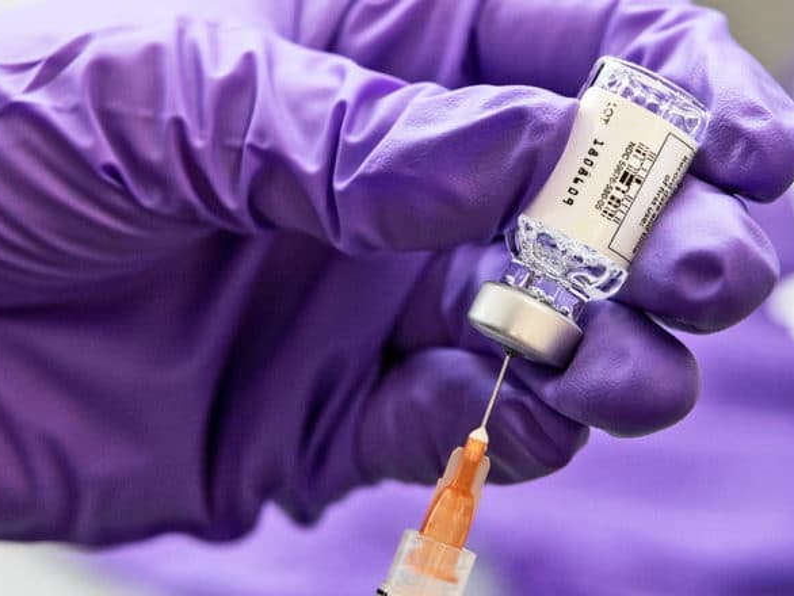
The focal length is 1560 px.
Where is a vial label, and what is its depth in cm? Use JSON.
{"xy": [613, 175], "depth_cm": 18.0}
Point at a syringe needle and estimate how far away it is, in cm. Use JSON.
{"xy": [496, 389], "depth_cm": 19.0}
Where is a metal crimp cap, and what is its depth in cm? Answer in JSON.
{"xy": [525, 324], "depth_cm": 18.5}
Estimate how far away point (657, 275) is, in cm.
18.7
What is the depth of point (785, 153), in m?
0.191
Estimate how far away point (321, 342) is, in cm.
23.4
